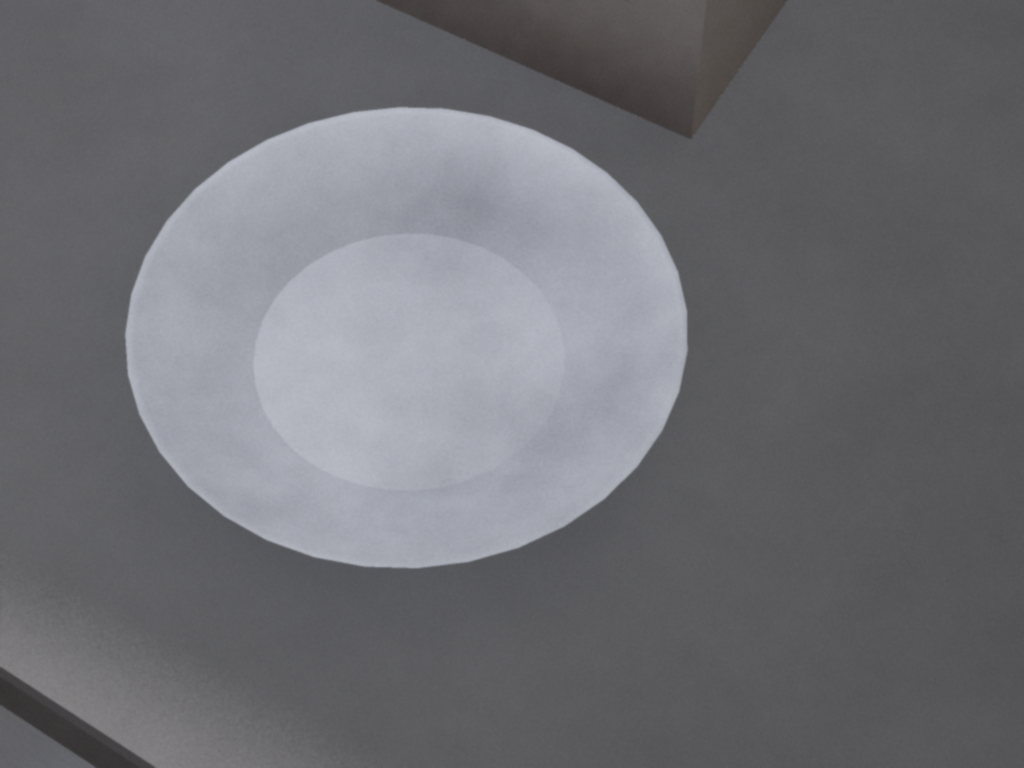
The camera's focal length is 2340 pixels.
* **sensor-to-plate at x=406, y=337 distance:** 758mm.
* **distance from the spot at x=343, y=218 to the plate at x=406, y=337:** 51mm.
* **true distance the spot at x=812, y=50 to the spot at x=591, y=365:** 163mm.
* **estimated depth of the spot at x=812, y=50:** 833mm.
